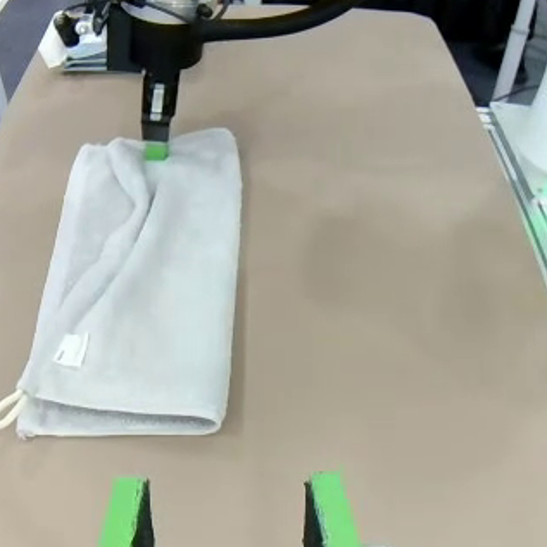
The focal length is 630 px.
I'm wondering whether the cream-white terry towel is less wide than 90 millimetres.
no
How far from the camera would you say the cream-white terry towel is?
516 millimetres
